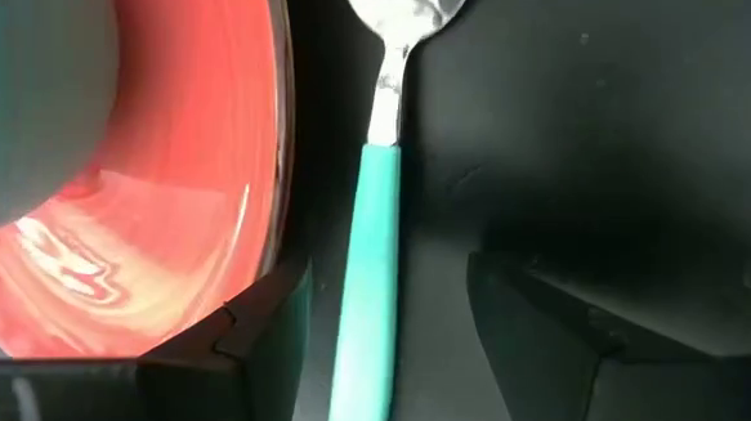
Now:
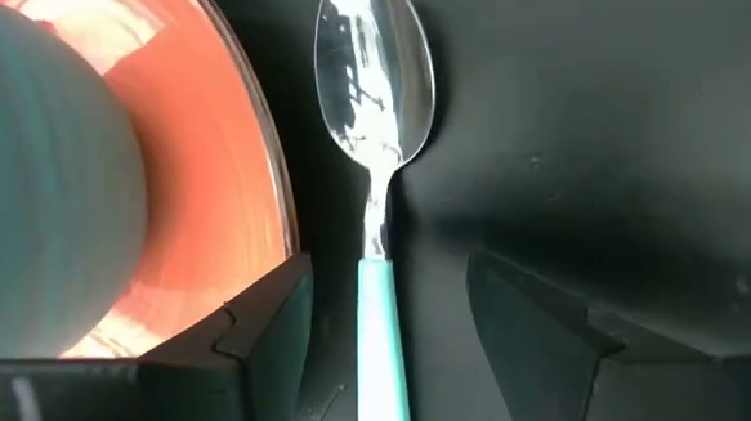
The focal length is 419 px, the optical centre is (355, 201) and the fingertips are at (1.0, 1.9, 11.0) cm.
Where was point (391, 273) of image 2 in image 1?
[399, 167]
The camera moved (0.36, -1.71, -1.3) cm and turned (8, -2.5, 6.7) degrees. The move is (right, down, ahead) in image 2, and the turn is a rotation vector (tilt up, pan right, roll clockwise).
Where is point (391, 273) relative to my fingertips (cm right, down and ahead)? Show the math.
Match in image 1: (399, 167)
Lens distortion: small
With the camera's turn undone = (399, 167) rotated by (-8, 2.5, -6.7) degrees = (417, 219)
Parallax in y = 219 - 273 = -54 px
Pixels from centre = 219 - 201 = 18 px
Depth = (focal length * move down - pixels from centre * move ahead) / parallax = (419 * (-1.71) - 18 * (-1.3)) / (-54) = (-716.49 - (-23.4)) / (-54) = -693.09 / (-54) = 12.8 cm
Right of the camera = (x - centre x) * depth / focal length = (391 - 355) * 12.8 / 419 = 1.1 cm
Down from the camera = (y - centre y) * depth / focal length = (273 - 201) * 12.8 / 419 = 2.2 cm
From the fingertips = (right, down, depth) - fingertips = (1.1, 2.2, 12.8) - (1.0, 1.9, 11.0) = (0.1, 0.3, 1.8) cm
Between the fingers? no
